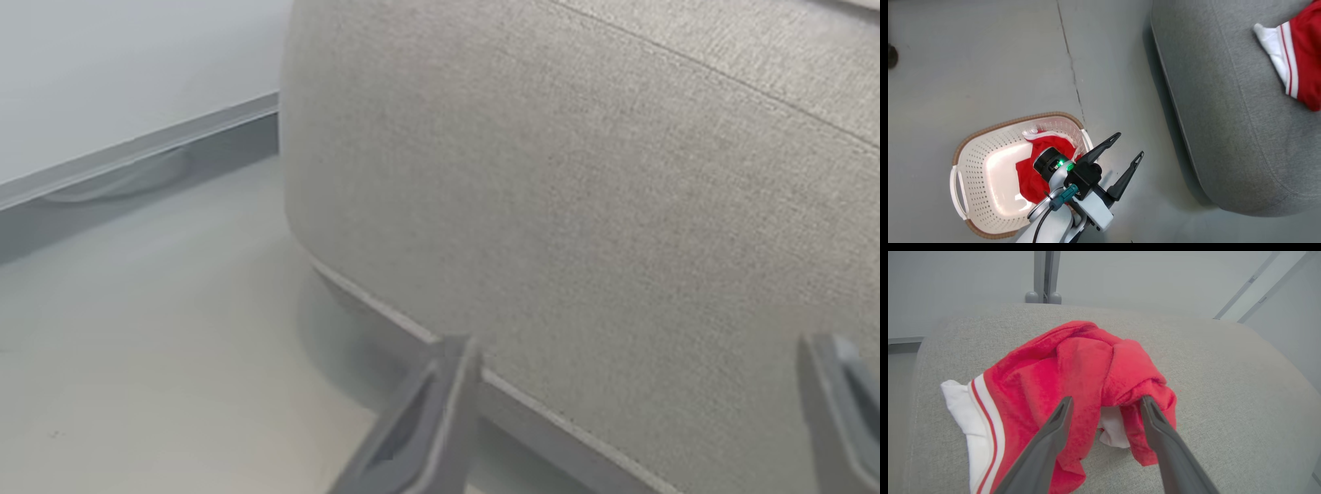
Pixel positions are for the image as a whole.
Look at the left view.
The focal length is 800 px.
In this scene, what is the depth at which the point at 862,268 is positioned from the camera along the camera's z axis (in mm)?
282

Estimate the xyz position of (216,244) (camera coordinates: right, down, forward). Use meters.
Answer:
(-0.188, -0.002, 0.761)

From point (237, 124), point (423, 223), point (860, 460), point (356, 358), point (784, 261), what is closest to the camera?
point (860, 460)

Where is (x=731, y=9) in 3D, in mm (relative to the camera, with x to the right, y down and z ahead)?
(126, -106, 334)

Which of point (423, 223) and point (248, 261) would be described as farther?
point (248, 261)

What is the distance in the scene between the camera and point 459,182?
41.7cm

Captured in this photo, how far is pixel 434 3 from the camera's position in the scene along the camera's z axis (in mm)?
404

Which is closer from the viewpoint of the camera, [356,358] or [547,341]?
[547,341]

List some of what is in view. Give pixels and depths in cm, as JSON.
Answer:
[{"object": "seat", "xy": [830, 218], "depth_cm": 28.9}]

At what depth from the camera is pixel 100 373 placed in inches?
25.20

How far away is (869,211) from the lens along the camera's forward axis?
0.917ft

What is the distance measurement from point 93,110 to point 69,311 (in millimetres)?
161

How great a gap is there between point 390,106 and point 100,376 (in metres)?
0.336

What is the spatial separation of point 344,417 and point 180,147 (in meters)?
0.390

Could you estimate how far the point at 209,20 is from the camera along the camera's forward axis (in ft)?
2.455

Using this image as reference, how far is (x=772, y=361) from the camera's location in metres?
0.322

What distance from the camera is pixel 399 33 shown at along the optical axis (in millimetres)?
419

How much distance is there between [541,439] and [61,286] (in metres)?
0.422
